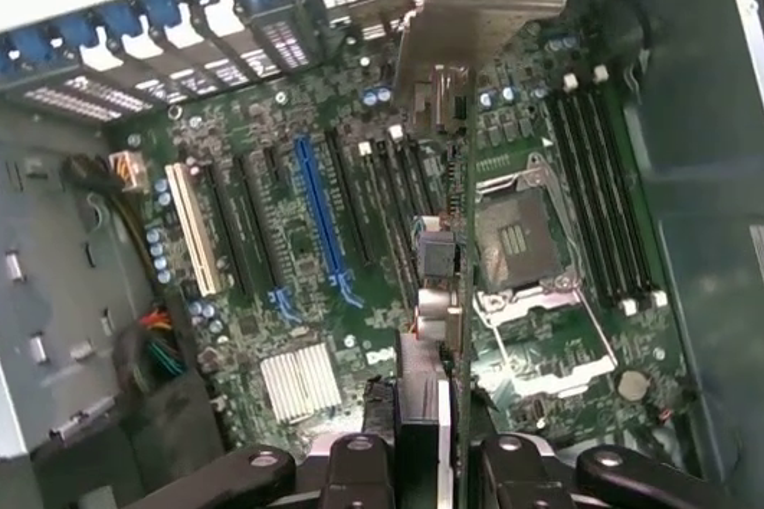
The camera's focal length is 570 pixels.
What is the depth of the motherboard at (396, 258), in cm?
37.1
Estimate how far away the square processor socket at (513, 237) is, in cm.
37.4
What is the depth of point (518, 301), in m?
0.364
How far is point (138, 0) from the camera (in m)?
0.251
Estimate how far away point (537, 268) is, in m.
0.368
